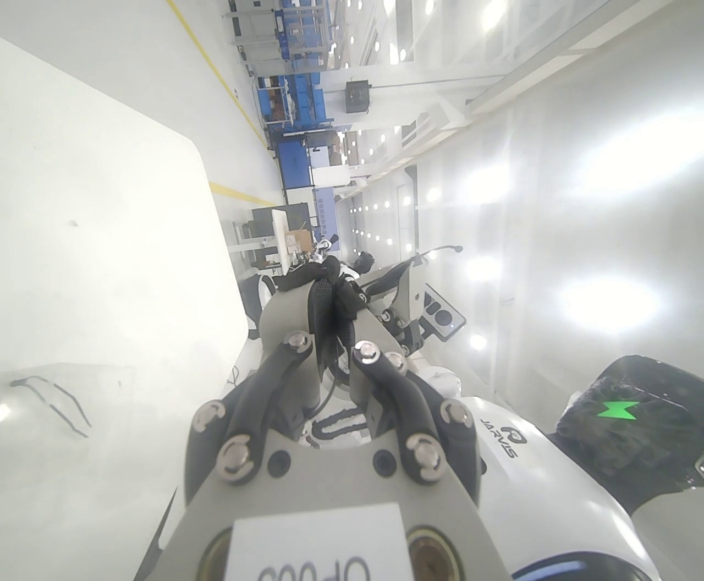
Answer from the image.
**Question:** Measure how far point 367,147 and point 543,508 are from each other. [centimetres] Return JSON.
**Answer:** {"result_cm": 778.1}

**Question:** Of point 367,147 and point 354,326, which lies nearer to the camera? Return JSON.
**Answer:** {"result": "point 354,326"}

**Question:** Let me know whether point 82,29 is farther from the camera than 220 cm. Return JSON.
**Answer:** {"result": false}

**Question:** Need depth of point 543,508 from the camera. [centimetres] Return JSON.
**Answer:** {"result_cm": 32.4}

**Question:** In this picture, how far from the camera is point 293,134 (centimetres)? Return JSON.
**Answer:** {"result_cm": 577.9}

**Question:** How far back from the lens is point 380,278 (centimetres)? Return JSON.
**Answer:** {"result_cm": 18.8}

